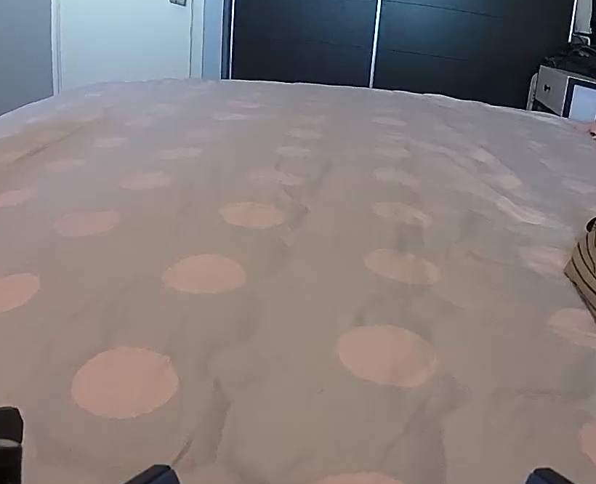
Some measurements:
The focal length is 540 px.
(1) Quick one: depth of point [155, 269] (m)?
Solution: 0.47
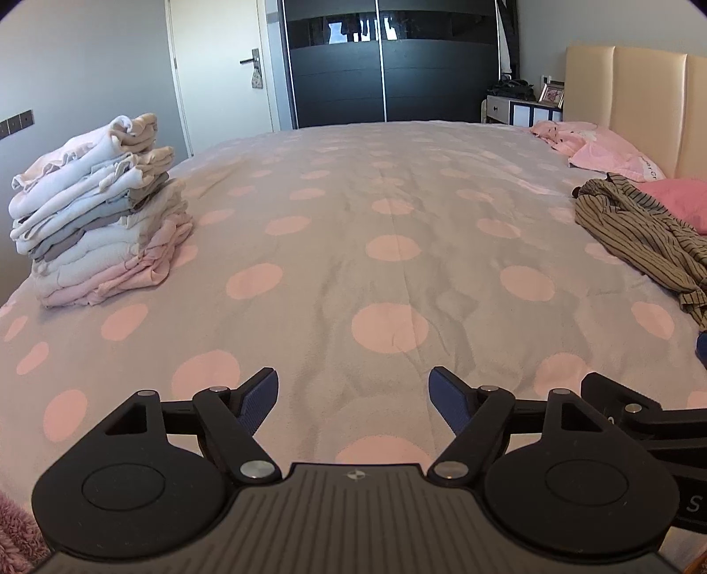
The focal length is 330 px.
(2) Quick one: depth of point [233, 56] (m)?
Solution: 1.93
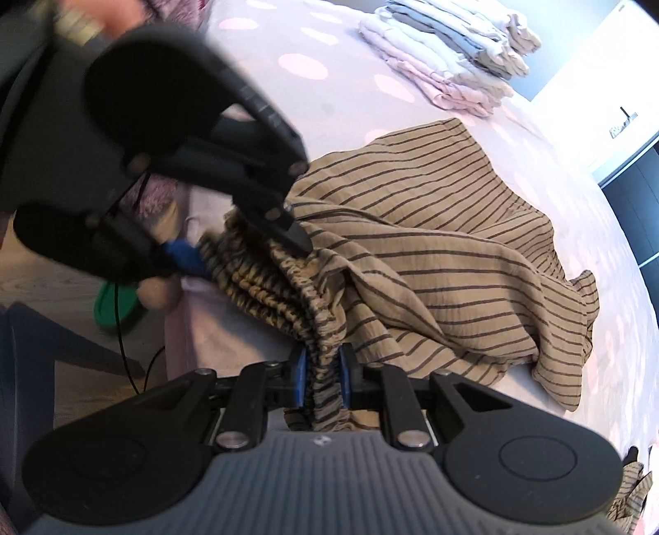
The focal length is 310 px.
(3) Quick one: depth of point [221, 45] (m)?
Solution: 0.33
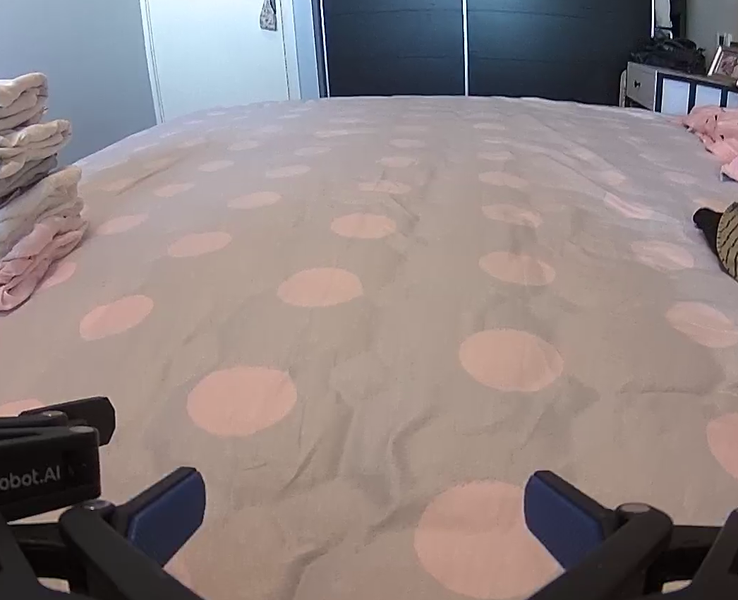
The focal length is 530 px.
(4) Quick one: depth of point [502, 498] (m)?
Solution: 0.25
